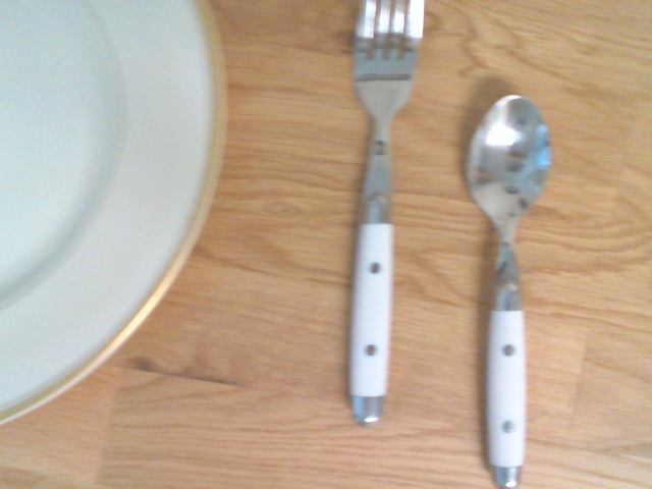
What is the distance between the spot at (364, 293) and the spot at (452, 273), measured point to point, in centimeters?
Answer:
Close to 4.3cm.
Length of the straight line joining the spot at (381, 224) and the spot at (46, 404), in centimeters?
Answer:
roughly 16.8cm
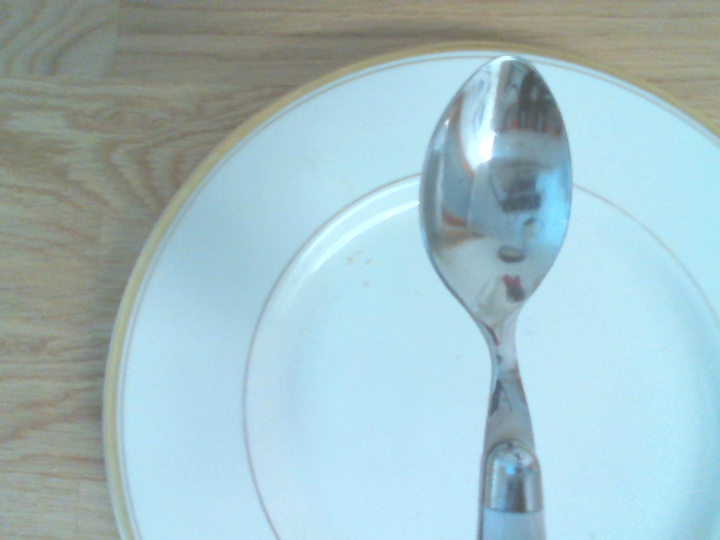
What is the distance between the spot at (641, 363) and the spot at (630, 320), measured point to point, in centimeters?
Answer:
Close to 1.6cm.
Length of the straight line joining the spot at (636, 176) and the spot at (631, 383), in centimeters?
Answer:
roughly 7.4cm
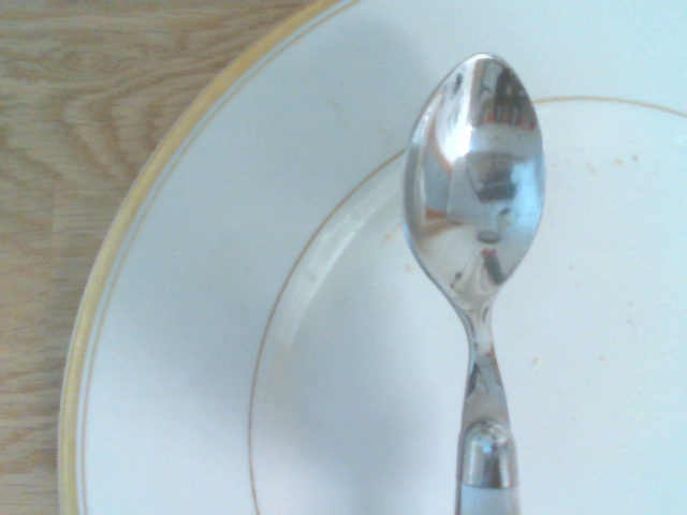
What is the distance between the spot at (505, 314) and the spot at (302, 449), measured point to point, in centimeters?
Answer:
Close to 6.3cm.
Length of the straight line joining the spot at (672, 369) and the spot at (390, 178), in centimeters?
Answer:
roughly 8.9cm
